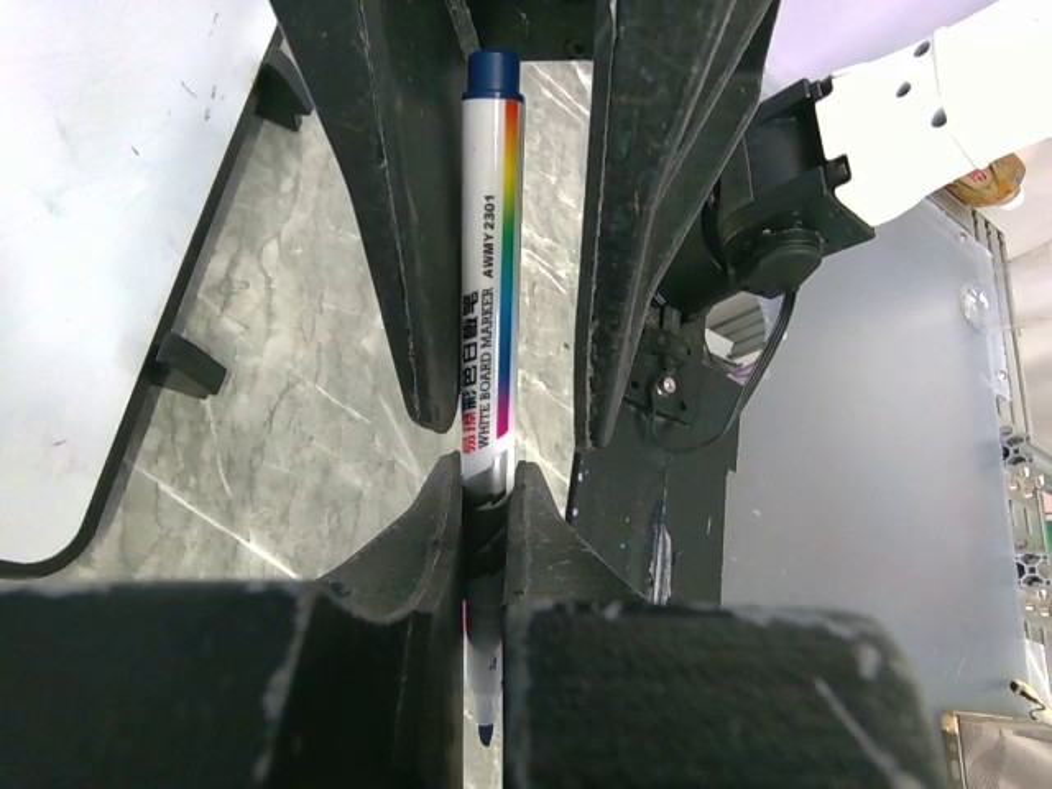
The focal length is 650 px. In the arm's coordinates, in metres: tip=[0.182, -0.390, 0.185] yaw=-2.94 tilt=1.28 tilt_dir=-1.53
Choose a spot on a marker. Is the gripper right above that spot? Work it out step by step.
Marker: pixel (490, 212)
Going straight down, the gripper lands at: (325, 551)
Gap right in the picture: about -0.029 m (measured in the arm's xy plane; from this camera angle, the point appears right of the landing spot)
Gap up in the picture: about 0.029 m
Picture right, in the arm's axes = (cos(yaw), sin(yaw)) = (cos(-2.94), sin(-2.94)) = (-0.980, -0.200)
Picture up, in the arm's axes = (-sin(yaw), cos(yaw)) = (0.200, -0.980)
Move = gap right * picture right + gap up * picture up = -0.029 * (-0.980, -0.200) + 0.029 * (0.200, -0.980) = (0.034, -0.023) m
New position = tip + move = (0.182, -0.390) + (0.034, -0.023) = (0.216, -0.413) m
Distance to move = sqrt(0.034^2 + (-0.023)^2) = 0.041 m
Lined up (within 0.02 m)? 0.041 >= 0.02, so no
